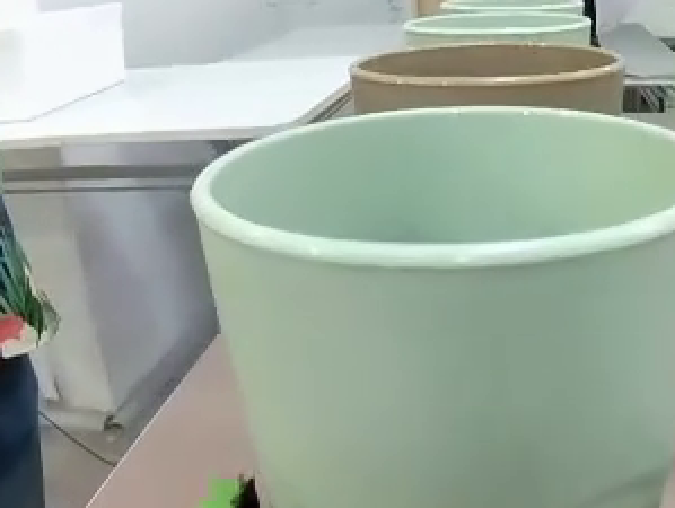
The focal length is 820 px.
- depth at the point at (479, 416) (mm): 90
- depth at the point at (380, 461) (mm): 96
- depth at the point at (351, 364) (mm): 91
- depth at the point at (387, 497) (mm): 98
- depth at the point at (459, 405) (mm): 89
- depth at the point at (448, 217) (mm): 141
